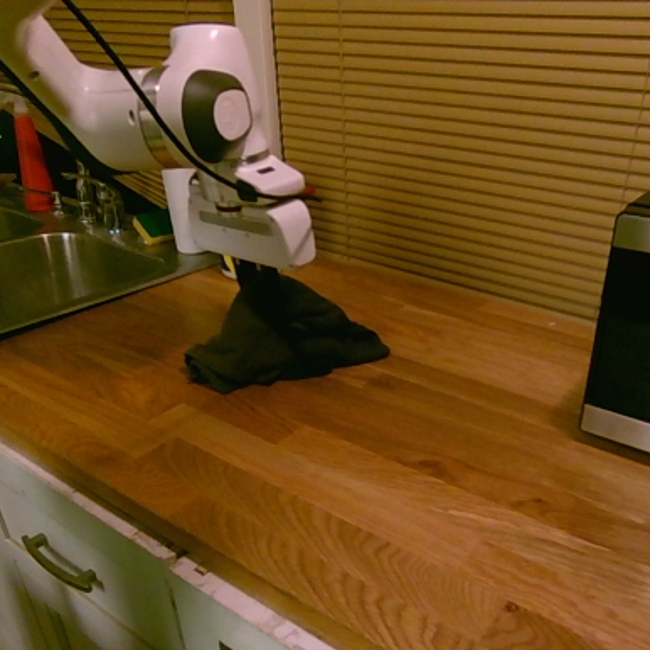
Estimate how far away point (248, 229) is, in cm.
77.7
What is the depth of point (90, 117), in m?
0.636
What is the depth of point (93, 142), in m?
0.649
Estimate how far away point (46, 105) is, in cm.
61.2
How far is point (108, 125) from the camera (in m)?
0.635
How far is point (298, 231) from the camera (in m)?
0.737
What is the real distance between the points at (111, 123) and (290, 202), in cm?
19.1
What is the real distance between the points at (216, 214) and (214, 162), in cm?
15.6
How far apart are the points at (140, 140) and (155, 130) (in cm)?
2.2
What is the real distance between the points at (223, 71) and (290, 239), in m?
0.174
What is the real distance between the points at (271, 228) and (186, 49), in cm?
19.0
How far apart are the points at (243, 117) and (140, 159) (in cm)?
11.0
